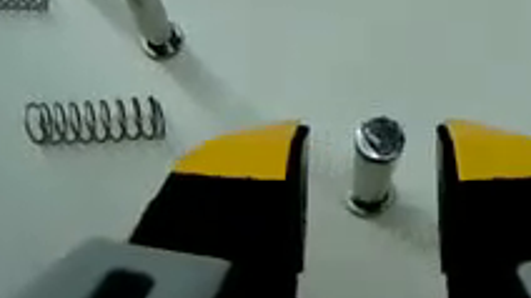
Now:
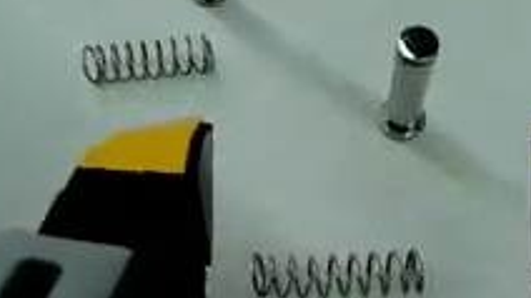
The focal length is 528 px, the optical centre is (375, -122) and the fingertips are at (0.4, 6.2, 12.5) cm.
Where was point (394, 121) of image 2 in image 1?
[359, 198]
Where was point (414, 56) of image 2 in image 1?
[377, 154]
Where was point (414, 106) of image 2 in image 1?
[380, 186]
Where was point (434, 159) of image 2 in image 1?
[402, 233]
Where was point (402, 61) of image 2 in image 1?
[363, 158]
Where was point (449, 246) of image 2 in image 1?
out of view
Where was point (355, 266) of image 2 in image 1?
out of view
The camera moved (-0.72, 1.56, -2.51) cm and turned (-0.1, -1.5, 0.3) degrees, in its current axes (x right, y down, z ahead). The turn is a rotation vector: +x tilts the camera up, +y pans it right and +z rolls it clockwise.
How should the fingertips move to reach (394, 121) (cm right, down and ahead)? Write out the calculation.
Same point in image 1: (359, 198)
Lens distortion: too large to triangulate
Depth by eye ≈ 16.4 cm
Right of the camera ≈ 0.6 cm
Down from the camera ≈ 8.2 cm
Offset = (right, down, depth) - fingertips = (0.6, 8.2, 16.4) - (0.4, 6.2, 12.5) = (0.2, 2.0, 3.9) cm
Would the fingertips close on that exact spot? no
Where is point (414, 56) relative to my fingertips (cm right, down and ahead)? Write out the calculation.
Same point in image 1: (377, 154)
Lens distortion: too large to triangulate
Depth by eye ≈ 13.4 cm
Right of the camera ≈ 1.0 cm
Down from the camera ≈ 4.7 cm
Offset = (right, down, depth) - fingertips = (1.0, 4.7, 13.4) - (0.4, 6.2, 12.5) = (0.6, -1.5, 0.9) cm
Would the fingertips close on that exact spot? maybe
